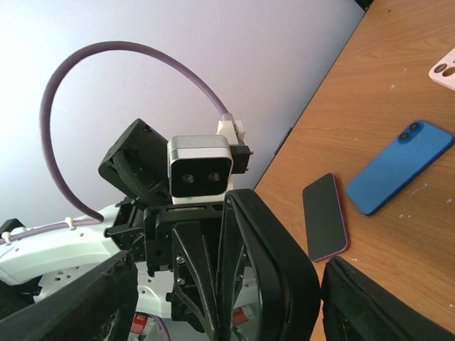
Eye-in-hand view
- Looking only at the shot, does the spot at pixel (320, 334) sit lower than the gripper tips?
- Yes.
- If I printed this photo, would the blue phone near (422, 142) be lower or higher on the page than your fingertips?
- Higher.
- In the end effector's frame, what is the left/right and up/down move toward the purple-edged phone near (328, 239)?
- Right: 14.7 centimeters; down: 21.5 centimeters.
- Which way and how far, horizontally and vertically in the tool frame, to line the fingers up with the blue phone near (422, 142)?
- Right: 25.6 centimeters; down: 6.6 centimeters.
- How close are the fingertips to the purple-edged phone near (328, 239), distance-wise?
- Around 36.4 centimeters.
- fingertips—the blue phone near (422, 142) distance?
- Around 38.3 centimeters.
